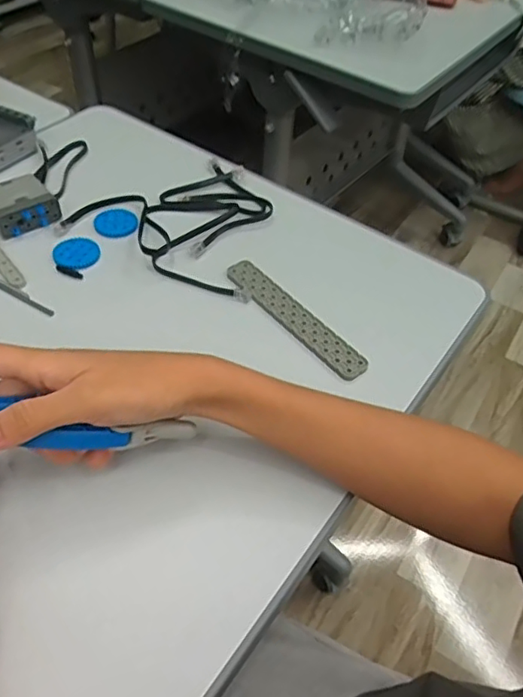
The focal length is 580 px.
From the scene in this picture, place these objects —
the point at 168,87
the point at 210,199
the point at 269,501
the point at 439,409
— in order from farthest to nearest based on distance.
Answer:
the point at 168,87, the point at 439,409, the point at 210,199, the point at 269,501

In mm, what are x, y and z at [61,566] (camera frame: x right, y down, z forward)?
(-118, 128, 340)

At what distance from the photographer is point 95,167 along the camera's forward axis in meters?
0.593

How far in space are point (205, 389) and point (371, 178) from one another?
1365 mm

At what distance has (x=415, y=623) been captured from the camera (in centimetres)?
90.2

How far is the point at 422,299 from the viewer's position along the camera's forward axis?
0.547 m

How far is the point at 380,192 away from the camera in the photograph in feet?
5.190

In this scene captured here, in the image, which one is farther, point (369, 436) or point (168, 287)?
point (168, 287)

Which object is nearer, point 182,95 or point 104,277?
point 104,277

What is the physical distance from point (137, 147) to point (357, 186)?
3.582 feet

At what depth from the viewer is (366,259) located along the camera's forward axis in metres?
0.566

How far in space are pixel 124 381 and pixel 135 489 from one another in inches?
3.52

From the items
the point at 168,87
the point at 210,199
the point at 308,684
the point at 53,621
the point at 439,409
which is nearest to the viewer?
the point at 53,621

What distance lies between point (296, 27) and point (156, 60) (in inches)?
28.91

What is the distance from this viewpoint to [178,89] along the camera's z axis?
148.8 cm

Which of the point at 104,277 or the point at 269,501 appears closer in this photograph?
the point at 269,501

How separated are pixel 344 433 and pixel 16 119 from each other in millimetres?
477

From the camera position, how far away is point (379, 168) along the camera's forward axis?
154.0 cm

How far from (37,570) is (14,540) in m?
0.023

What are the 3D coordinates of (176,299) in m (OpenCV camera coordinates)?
(-0.071, -0.041, 0.489)

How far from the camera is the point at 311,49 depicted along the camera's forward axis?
844 millimetres

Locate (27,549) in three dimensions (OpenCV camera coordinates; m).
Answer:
(-0.137, 0.119, 0.340)

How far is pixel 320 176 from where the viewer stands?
1.282 m
